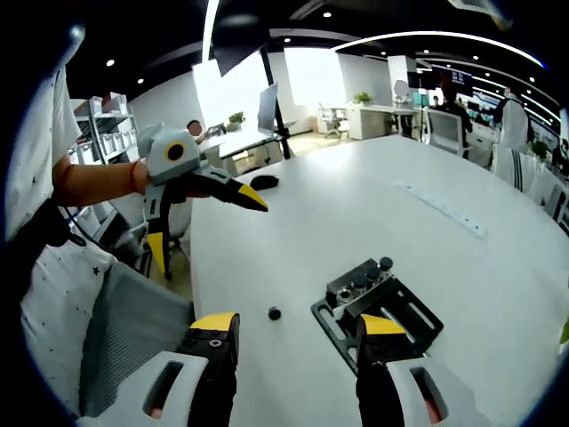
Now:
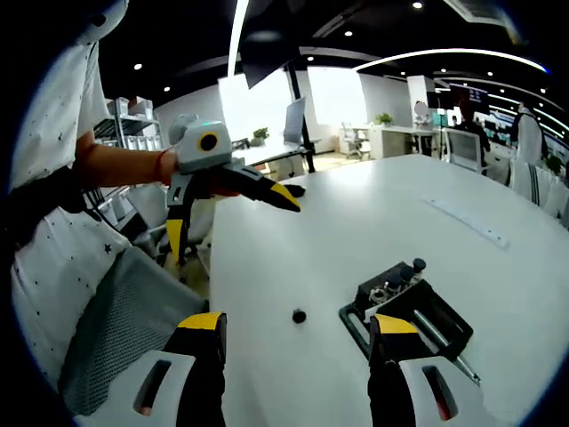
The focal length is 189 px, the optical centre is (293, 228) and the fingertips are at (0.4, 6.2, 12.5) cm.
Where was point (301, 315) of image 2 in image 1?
[276, 313]
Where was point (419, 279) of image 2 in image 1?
[386, 277]
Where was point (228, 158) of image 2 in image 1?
[196, 164]
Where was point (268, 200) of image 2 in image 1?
[237, 202]
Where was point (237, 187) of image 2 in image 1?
[208, 190]
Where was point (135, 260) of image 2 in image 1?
[122, 275]
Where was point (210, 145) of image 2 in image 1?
[177, 155]
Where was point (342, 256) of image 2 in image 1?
[315, 251]
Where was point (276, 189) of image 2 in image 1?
[243, 192]
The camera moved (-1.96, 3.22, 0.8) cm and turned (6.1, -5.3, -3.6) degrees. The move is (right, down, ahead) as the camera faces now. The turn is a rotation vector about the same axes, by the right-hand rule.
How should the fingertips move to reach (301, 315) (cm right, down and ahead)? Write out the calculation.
Same point in image 1: (276, 313)
Lens distortion: small
Corrected for the turn = (276, 313) rotated by (-6.1, 5.3, 3.6) degrees = (287, 337)
Parallax in y = 337 − 315 = 22 px
Pixels from centre = 337 − 228 = 109 px
Depth = (focal length × move down − pixels from centre × move ahead) / parallax = (189 × 3.22 − 109 × 0.8) / 22 = (608.58 − 87.2) / 22 = 521.38 / 22 = 23.7 cm
Right of the camera ≈ 1.0 cm
Down from the camera ≈ 11.8 cm
Offset = (right, down, depth) − fingertips = (1.0, 11.8, 23.7) − (0.4, 6.2, 12.5) = (0.6, 5.6, 11.2) cm
Is that point where the fingertips would close? no
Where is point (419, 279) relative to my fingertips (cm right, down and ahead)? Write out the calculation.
Same point in image 1: (386, 277)
Lens distortion: too large to triangulate
Depth by eye ≈ 19.4 cm
Right of the camera ≈ 15.8 cm
Down from the camera ≈ 6.5 cm
Offset = (right, down, depth) − fingertips = (15.8, 6.5, 19.4) − (0.4, 6.2, 12.5) = (15.4, 0.3, 6.9) cm
Is that point where the fingertips would close? no
